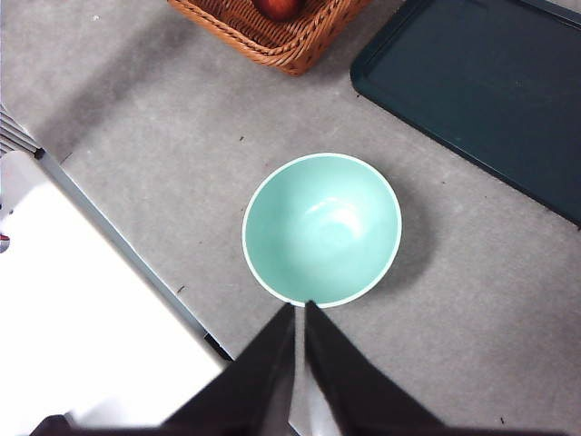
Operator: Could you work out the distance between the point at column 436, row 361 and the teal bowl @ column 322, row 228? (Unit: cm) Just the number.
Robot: 13.8
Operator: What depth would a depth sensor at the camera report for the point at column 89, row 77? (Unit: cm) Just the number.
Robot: 50.5
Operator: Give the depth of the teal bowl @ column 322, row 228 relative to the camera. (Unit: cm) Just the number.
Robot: 36.1
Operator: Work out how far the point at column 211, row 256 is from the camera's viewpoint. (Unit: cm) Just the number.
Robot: 38.1
